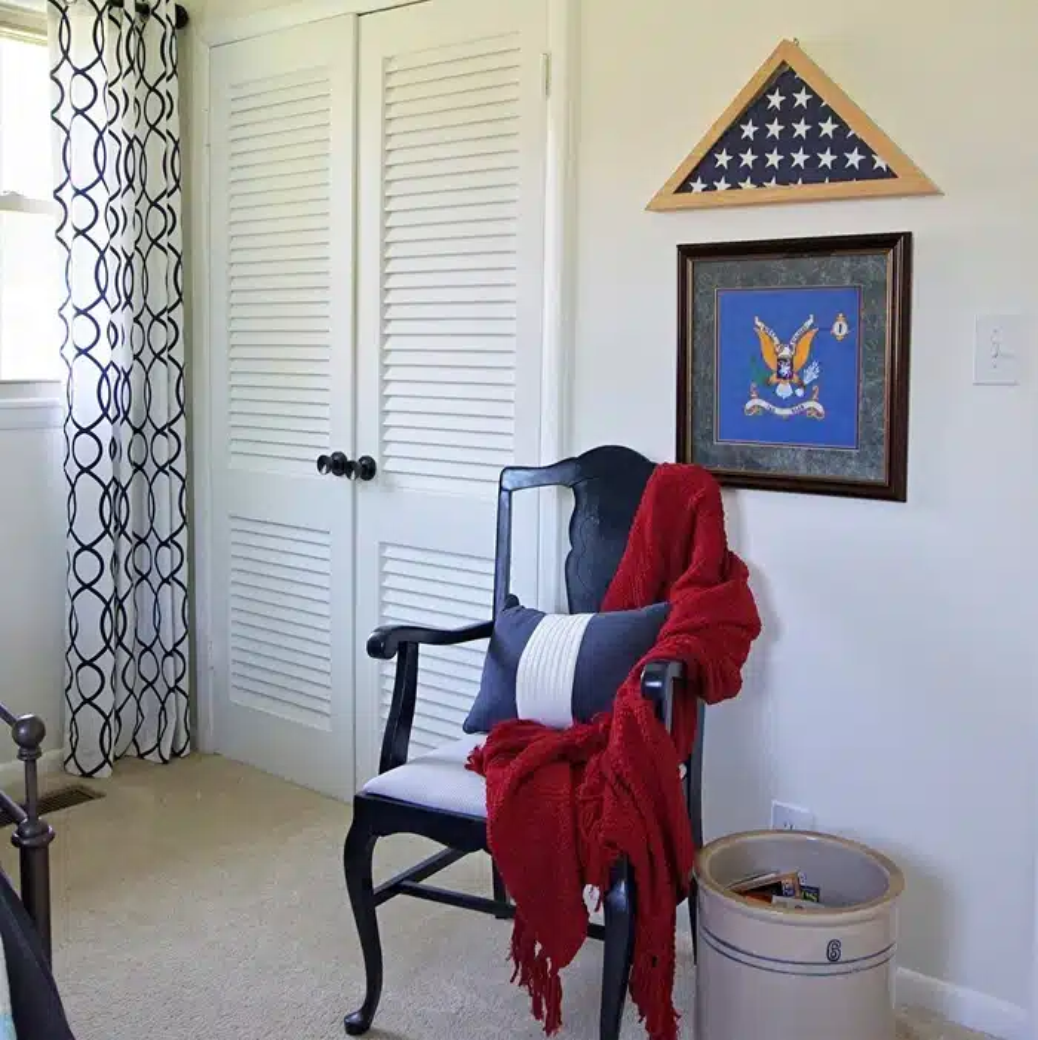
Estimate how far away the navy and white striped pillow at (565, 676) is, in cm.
236.9
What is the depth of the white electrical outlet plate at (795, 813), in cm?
254.1
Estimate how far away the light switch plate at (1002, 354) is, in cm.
220.7
